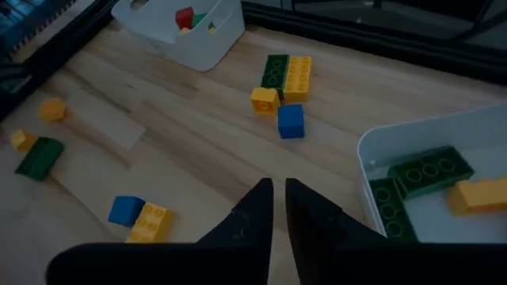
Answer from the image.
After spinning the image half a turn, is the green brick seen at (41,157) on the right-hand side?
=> yes
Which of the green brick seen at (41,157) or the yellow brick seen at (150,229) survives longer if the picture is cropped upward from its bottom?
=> the green brick
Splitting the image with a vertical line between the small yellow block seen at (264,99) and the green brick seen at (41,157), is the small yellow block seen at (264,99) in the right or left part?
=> right
